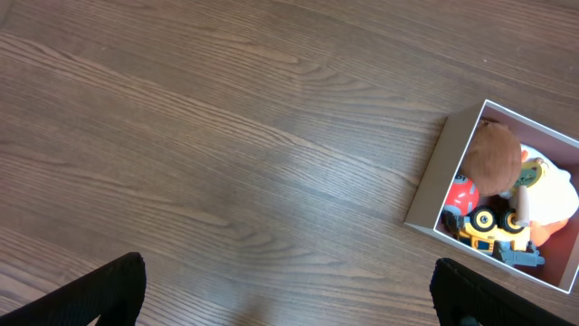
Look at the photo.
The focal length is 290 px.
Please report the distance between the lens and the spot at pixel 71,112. Approximately 0.456 metres.
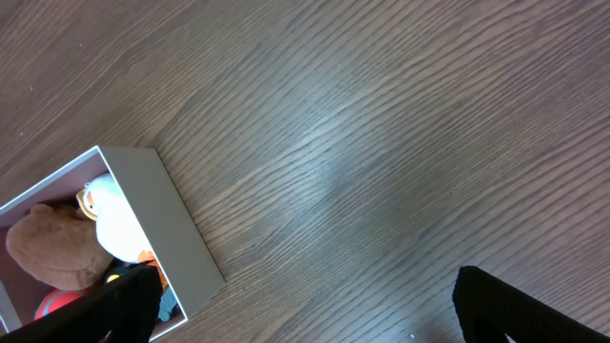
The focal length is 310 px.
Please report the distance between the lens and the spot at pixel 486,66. Approximately 0.323 metres.
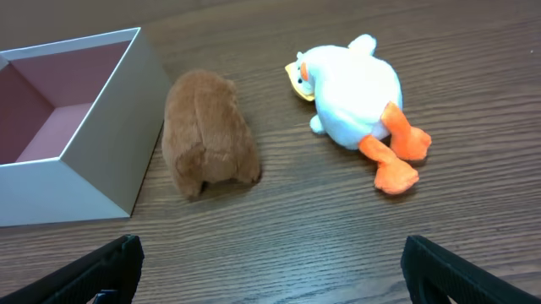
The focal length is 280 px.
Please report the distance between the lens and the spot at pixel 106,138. Approximately 0.234 metres.
